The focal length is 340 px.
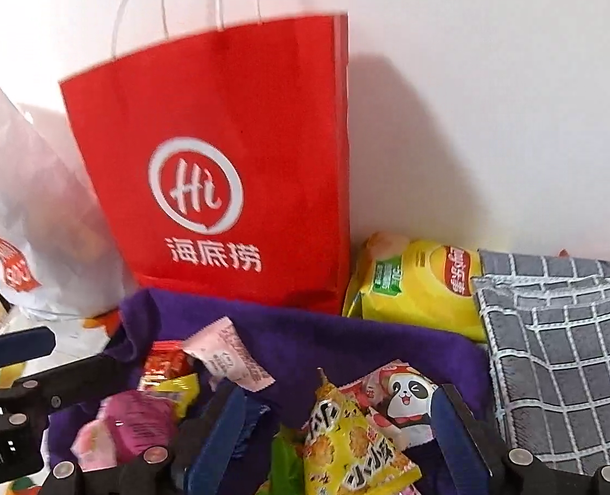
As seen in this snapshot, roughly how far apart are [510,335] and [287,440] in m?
0.185

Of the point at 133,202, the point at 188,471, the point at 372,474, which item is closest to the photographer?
the point at 188,471

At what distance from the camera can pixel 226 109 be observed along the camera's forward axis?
20.2 cm

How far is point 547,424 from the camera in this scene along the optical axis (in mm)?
172

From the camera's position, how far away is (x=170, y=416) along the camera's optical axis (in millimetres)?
208

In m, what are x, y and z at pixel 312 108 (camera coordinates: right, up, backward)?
(0.003, 0.083, -0.190)

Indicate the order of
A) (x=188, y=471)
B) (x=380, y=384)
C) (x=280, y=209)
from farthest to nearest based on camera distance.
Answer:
(x=280, y=209)
(x=380, y=384)
(x=188, y=471)

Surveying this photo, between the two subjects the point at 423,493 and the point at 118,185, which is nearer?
the point at 423,493

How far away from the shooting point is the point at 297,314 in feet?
0.960

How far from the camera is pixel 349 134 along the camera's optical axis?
31.7 centimetres

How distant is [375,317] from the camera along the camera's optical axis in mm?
292

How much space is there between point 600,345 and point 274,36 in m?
0.371

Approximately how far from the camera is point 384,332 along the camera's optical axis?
0.901 ft

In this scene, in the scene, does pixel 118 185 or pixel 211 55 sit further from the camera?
pixel 118 185

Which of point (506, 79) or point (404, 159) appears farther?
point (404, 159)

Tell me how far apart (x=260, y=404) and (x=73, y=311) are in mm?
268

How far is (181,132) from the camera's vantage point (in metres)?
0.219

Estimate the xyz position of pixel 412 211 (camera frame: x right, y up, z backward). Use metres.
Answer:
(0.115, 0.041, -0.352)

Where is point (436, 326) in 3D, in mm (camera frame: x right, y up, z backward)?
(117, -69, -278)

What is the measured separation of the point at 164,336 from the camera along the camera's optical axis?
1.048 ft

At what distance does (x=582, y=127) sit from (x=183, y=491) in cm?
40.8

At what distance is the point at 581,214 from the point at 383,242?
0.812 feet

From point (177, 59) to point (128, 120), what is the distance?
65 millimetres
